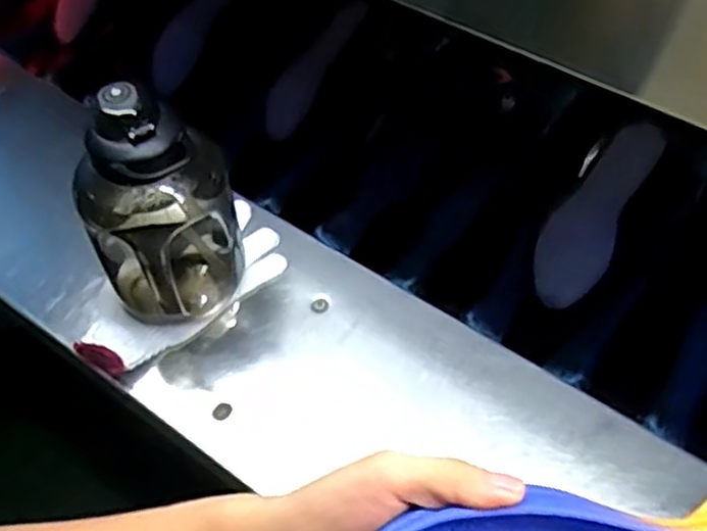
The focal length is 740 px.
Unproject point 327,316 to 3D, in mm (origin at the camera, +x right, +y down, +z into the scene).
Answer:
(-24, 47, 689)

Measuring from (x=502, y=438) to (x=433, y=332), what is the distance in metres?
0.115

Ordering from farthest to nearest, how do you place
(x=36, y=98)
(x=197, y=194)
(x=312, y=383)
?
(x=36, y=98) → (x=312, y=383) → (x=197, y=194)

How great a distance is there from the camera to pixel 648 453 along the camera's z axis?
60.4cm

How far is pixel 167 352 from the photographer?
665 millimetres

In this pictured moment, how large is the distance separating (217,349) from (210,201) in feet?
0.496

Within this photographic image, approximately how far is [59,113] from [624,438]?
0.698 metres

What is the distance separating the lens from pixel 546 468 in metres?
0.599

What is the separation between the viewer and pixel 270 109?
2.876 ft

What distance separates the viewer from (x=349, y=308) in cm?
69.2

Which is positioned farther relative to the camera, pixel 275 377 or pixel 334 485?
pixel 275 377

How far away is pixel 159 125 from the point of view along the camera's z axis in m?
0.555

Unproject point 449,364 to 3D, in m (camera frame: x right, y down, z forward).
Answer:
(0.085, 0.088, 0.659)

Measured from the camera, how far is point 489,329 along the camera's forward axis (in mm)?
733

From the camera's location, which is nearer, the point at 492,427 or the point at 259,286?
the point at 492,427

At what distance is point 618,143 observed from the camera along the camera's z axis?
2.507 feet

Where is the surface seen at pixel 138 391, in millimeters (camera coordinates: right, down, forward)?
(-193, 113, 662)

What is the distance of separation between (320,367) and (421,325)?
10.0 cm

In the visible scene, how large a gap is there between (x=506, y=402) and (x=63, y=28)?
0.749 metres

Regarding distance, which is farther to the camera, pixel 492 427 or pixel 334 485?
pixel 492 427

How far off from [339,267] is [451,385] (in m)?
0.156

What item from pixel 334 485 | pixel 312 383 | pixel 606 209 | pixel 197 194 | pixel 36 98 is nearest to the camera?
pixel 334 485

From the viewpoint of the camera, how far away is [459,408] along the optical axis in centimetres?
63.2
